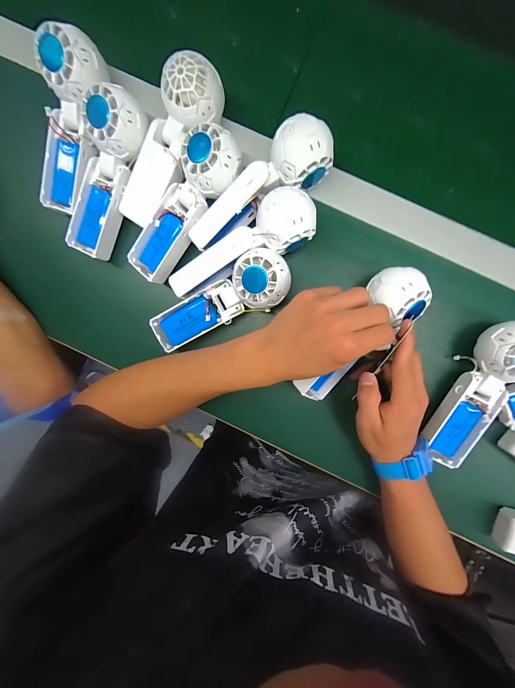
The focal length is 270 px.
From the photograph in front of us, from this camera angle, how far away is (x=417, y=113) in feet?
1.008

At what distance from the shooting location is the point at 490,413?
282 mm

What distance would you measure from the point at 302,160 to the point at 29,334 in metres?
0.387

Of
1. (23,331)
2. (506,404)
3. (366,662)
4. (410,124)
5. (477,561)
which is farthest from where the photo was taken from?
(477,561)

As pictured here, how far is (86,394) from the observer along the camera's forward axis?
32.8 cm

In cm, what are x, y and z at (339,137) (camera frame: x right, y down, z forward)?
(10.2, -25.1, 33.8)

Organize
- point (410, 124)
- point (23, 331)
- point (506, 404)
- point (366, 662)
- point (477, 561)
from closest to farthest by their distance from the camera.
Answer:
point (366, 662) < point (506, 404) < point (410, 124) < point (23, 331) < point (477, 561)

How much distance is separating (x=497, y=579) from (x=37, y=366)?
3.334 ft

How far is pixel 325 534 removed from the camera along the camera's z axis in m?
0.302

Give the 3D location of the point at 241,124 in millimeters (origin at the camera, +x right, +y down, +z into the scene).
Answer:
(-18, -255, 328)

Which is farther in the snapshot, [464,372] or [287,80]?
[287,80]

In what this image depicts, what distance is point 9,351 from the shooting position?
332mm

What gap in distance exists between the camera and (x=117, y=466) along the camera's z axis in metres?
0.280

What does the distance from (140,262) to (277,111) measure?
24.4 centimetres

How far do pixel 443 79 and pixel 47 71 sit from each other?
413 mm

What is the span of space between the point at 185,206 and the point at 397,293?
24.9cm

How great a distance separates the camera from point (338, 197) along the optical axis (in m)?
0.318

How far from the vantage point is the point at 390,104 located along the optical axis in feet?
1.028

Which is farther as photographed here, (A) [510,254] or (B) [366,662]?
(A) [510,254]

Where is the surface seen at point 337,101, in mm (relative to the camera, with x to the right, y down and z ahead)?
(96, -284, 326)

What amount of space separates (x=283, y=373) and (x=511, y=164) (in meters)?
0.353

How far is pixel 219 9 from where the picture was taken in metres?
0.337
